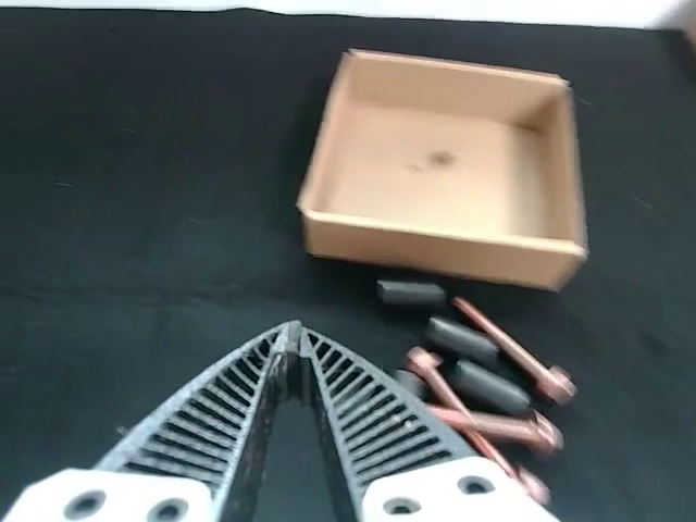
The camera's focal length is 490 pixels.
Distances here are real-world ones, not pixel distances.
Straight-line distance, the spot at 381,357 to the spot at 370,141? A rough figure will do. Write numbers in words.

fifteen centimetres

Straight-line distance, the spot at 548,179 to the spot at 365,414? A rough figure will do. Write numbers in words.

twenty-eight centimetres

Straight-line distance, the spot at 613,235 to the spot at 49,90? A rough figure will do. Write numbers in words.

thirty-nine centimetres

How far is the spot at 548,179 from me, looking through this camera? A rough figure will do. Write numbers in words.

thirty-two centimetres

